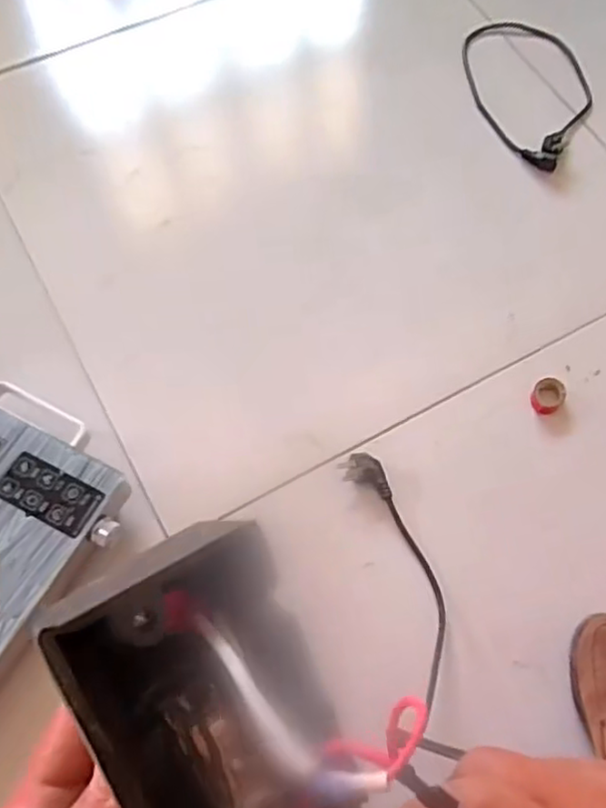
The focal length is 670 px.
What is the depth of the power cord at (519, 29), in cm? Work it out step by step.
Edges: (476, 27), (568, 147)
Real span ≈ 22.5 cm
Apparent span = √((568 - 476)² + (147 - 27)²) = 151 px
Depth = focal length × real span / apparent span = 670 × 22.5 / 151 = 99.8 cm
